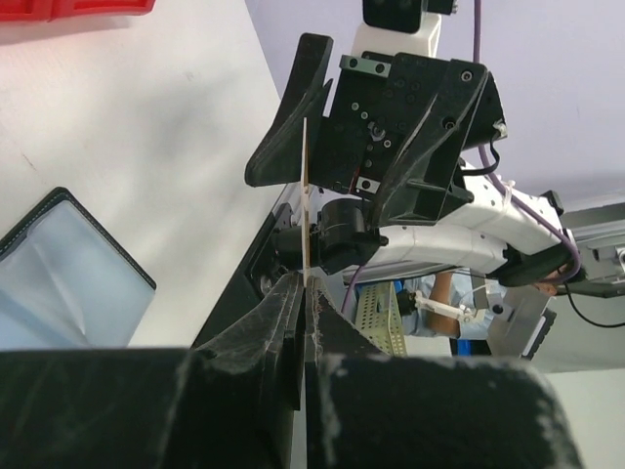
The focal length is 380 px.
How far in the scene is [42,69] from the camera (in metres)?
0.25

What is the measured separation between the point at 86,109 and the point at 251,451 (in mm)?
304

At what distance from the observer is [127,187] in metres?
0.31

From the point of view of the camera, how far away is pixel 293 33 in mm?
665

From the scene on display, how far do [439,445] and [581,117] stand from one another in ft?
2.77

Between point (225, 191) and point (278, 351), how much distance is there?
15.62 inches

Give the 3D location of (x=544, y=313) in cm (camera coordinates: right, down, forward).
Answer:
(42.5, 14.0, 70.6)

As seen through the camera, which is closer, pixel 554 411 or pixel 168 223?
pixel 554 411

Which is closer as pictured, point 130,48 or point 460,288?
point 130,48

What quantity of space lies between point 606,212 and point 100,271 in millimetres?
884

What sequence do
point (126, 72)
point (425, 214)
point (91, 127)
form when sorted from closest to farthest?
point (425, 214)
point (91, 127)
point (126, 72)

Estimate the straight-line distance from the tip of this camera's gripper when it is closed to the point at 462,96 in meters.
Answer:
0.15

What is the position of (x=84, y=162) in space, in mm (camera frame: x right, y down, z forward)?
(-166, -54, 271)

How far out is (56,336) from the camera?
0.725ft

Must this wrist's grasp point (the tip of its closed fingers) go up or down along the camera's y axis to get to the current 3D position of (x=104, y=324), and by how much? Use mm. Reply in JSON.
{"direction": "down", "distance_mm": 41}

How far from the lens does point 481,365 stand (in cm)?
3.3

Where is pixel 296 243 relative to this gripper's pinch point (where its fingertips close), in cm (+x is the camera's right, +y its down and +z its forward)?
(-2.3, -0.9, 37.2)

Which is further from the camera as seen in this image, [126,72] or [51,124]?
[126,72]

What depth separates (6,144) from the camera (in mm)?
223

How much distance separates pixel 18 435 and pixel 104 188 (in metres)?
0.29

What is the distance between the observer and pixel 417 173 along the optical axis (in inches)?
9.07

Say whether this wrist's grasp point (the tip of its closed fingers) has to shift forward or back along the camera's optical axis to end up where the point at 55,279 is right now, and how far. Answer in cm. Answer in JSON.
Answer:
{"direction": "forward", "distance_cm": 7.7}

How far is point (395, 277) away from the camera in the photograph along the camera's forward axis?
0.84 metres

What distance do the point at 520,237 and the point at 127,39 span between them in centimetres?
47.1

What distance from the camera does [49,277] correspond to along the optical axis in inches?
8.79

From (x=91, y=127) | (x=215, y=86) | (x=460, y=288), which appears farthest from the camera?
(x=460, y=288)

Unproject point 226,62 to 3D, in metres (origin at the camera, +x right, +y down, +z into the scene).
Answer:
(-0.124, -0.240, 0.518)
